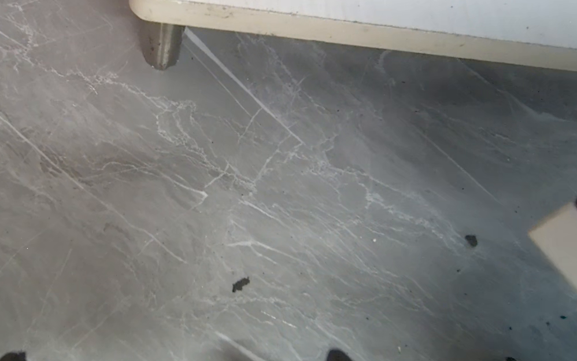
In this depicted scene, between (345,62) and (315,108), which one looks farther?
(345,62)

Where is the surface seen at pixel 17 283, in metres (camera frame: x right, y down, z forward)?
(-0.130, 0.048, 0.164)

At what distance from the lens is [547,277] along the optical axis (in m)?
0.283

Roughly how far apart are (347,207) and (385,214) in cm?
2.3

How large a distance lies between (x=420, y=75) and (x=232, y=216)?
0.551ft

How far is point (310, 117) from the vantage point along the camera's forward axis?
25.7cm

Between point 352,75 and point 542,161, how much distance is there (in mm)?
133

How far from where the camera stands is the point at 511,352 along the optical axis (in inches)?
10.19

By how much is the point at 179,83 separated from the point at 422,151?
159 mm

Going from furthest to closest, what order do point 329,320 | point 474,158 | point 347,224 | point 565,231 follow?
point 474,158, point 347,224, point 329,320, point 565,231

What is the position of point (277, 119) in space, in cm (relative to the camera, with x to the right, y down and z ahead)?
(-0.9, -3.6, 24.7)

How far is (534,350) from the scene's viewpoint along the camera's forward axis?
264 mm

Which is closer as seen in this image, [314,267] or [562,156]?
[314,267]

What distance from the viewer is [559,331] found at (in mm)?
274

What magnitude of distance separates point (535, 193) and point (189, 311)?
0.232 meters

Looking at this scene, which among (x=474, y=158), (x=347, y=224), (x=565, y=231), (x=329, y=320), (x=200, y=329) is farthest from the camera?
(x=474, y=158)

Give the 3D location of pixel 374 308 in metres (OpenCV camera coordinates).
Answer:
(0.041, 0.063, 0.235)

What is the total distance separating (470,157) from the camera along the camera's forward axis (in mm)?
292

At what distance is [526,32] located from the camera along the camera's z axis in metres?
0.241

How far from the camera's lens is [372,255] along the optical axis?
0.244 m

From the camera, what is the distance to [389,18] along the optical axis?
0.694 feet

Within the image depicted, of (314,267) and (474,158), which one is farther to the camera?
(474,158)

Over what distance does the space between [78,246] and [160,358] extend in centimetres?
6.5
